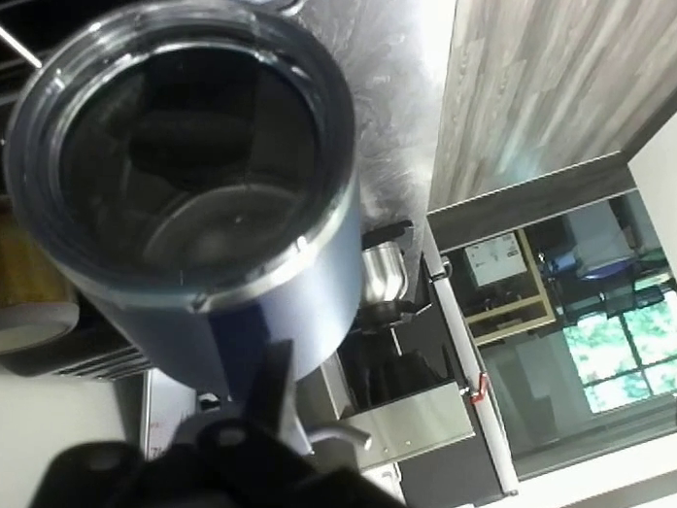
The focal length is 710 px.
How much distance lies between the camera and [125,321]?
0.184 meters

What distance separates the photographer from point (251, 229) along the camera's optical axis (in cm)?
18.1

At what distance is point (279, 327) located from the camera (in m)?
0.191

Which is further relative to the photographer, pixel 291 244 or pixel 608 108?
pixel 608 108

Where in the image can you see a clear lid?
(191, 156)

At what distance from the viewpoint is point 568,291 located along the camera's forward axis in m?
5.969

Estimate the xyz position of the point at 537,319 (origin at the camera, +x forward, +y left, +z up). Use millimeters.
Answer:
(6053, -1708, -559)

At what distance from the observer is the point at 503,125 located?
451.7 cm

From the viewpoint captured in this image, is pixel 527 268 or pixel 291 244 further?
pixel 527 268

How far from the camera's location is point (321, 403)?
147.0 centimetres

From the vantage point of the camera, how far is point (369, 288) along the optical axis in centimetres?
162.1

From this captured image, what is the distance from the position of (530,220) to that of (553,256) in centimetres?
36.8

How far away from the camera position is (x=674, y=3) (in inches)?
133.58

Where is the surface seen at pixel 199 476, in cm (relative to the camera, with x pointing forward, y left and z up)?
(11.1, 2.2, -3.5)

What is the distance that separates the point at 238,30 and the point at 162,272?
0.242 feet

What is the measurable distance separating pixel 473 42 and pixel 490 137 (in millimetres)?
1540

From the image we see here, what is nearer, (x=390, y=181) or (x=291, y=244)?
(x=291, y=244)

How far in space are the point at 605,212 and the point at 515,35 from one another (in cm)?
305.8
